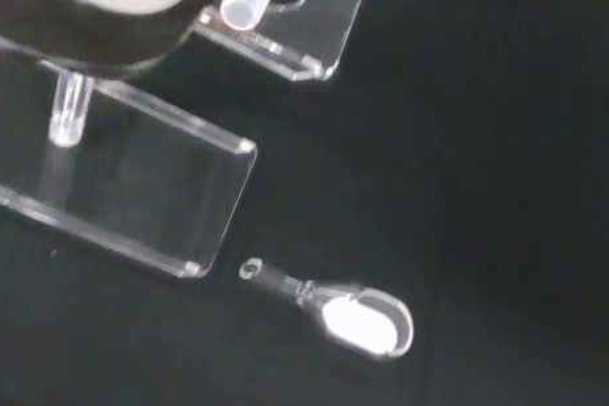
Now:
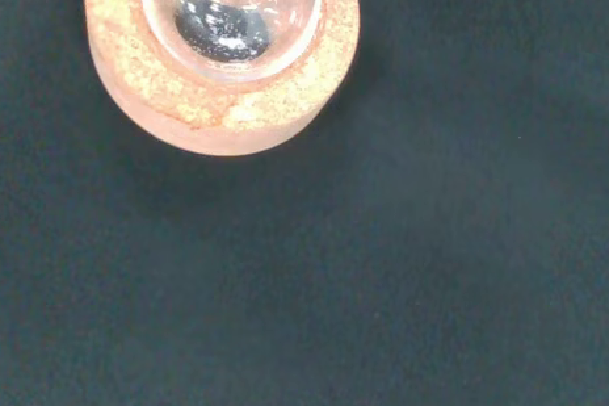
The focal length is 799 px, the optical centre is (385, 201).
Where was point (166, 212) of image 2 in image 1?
out of view
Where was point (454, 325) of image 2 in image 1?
out of view
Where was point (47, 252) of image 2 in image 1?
out of view
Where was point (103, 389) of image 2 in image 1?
out of view
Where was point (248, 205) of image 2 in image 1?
out of view
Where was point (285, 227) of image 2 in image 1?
out of view
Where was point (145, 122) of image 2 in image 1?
out of view
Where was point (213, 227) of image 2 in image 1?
out of view
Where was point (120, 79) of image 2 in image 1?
out of view
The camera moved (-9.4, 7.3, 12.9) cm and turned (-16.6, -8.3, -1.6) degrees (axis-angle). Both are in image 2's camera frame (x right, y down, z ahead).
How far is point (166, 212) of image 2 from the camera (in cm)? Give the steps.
Same point in image 1: out of view, so can't triangulate
Depth ≈ 24.5 cm
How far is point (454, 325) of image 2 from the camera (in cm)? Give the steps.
Same point in image 1: out of view, so can't triangulate
Depth ≈ 26.8 cm
